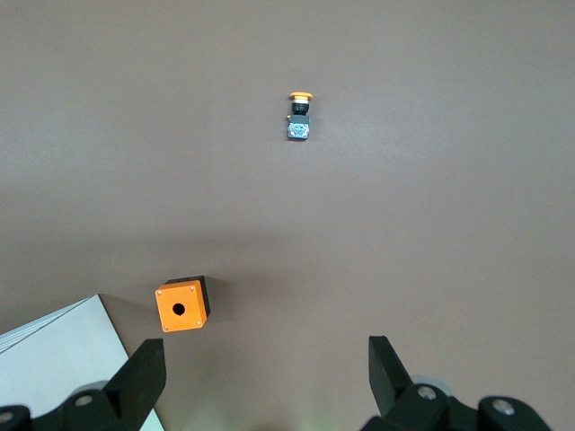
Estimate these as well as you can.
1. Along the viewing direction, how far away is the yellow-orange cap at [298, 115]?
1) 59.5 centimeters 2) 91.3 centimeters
1
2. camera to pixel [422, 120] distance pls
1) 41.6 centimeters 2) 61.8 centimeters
2
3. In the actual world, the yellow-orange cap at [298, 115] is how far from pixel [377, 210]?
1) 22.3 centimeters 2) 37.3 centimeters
1
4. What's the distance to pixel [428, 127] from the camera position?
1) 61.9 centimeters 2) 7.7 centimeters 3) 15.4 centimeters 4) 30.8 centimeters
1
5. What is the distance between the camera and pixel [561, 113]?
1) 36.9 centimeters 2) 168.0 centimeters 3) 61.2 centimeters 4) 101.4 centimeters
3
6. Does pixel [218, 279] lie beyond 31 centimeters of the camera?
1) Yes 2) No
1
